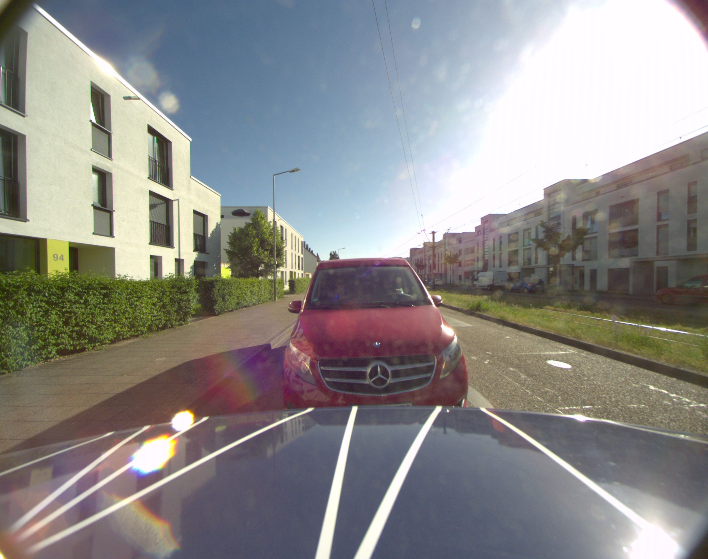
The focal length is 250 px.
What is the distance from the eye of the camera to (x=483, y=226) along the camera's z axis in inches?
1875

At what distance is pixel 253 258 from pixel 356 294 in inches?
613

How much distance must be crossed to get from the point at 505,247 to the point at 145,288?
46330mm

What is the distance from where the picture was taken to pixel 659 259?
17.9 m

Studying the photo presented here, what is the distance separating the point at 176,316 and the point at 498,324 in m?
9.79

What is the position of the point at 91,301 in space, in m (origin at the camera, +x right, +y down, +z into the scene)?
(-5.19, 0.37, 4.90)

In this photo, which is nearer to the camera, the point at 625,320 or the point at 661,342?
the point at 661,342

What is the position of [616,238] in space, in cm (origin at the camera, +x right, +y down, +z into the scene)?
(2578, -426, 2453)

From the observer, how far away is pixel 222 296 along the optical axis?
9.89 metres

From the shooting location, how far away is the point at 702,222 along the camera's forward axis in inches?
709

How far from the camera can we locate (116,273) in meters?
9.32

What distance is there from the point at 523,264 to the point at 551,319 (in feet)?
109

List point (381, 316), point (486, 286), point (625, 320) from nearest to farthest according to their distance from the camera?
point (381, 316) < point (625, 320) < point (486, 286)

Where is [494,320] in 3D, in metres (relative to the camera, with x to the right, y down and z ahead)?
(4.77, 1.29, 8.54)

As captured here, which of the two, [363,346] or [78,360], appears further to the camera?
[78,360]

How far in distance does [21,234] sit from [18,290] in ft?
15.3

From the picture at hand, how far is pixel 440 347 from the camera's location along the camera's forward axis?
2.38 m

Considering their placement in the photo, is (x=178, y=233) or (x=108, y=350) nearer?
(x=108, y=350)

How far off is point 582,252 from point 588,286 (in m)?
3.83

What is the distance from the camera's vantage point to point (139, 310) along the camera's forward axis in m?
6.02

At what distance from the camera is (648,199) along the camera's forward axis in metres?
21.3

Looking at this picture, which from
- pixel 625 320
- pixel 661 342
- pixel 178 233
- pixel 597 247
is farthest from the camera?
pixel 597 247

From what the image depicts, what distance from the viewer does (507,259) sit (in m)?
40.4
